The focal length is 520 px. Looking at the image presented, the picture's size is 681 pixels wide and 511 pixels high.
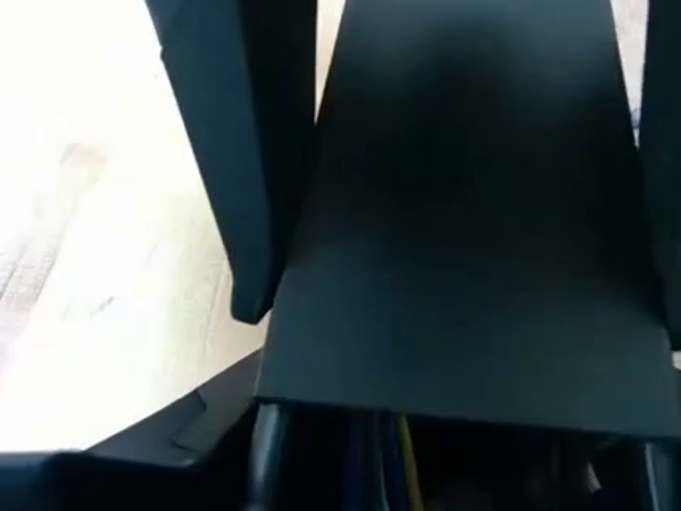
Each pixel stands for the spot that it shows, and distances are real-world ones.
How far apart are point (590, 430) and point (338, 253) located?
1.61 inches

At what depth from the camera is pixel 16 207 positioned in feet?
0.47

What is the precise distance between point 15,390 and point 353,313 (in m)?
0.09

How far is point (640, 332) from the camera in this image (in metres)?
0.07

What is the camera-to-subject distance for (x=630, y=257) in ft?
0.23

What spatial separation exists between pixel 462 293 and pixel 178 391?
72 millimetres

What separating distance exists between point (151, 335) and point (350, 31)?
0.08 metres

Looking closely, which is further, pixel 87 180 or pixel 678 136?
pixel 87 180

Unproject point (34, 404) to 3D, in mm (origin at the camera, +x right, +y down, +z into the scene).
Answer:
(-65, 32, 117)

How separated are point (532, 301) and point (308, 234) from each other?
34mm

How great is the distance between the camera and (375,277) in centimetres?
7.4

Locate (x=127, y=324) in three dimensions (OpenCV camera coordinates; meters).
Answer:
(-0.049, 0.016, 0.124)

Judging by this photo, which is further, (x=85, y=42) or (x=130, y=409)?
(x=85, y=42)

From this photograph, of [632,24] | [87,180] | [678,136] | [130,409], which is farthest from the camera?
[632,24]

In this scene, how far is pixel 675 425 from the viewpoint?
0.06m

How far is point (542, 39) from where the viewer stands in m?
0.09

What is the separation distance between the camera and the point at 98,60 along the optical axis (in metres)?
0.17

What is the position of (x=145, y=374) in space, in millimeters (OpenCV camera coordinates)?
(-42, 26, 118)

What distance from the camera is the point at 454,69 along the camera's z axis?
0.09m

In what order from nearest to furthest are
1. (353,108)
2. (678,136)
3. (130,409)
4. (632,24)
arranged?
(678,136) → (353,108) → (130,409) → (632,24)

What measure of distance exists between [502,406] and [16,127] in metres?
0.16

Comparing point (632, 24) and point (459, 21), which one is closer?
point (459, 21)

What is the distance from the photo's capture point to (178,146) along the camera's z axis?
0.490 ft
